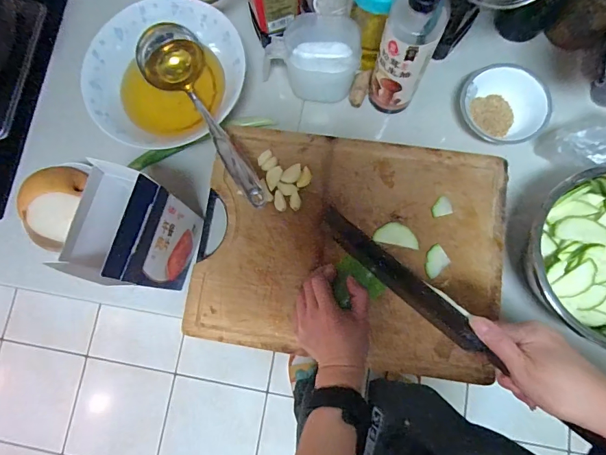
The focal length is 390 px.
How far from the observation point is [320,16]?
550mm

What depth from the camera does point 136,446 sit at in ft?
4.205

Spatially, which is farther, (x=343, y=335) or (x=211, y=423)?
(x=211, y=423)

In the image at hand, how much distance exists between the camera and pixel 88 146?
675 mm

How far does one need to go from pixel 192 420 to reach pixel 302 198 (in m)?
1.069

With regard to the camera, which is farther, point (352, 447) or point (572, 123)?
point (572, 123)

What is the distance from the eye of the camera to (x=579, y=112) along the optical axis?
1.963 feet

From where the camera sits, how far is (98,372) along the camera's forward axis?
1.340 m

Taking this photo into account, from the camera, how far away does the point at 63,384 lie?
1.330m

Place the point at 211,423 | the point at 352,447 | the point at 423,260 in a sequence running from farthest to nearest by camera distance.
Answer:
the point at 211,423 → the point at 423,260 → the point at 352,447

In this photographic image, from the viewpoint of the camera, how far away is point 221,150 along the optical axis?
48.7 cm

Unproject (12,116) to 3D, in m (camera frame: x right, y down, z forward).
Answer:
(-0.449, -0.172, 0.591)

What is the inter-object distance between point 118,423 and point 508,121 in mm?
1442

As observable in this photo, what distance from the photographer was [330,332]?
0.439m

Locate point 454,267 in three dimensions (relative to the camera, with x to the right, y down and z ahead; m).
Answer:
(0.202, 0.053, 0.526)

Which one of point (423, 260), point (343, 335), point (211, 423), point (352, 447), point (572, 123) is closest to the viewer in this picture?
point (352, 447)

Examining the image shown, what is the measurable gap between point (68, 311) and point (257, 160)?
1.165m

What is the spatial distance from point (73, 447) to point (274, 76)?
1419 millimetres

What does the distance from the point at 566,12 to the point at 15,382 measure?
5.969 feet

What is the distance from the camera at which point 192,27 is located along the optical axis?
56.5 centimetres

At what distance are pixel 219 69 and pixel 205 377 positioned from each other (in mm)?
1045

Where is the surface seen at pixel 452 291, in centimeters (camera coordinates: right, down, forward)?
(19.9, 8.5, 52.1)

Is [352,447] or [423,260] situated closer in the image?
[352,447]
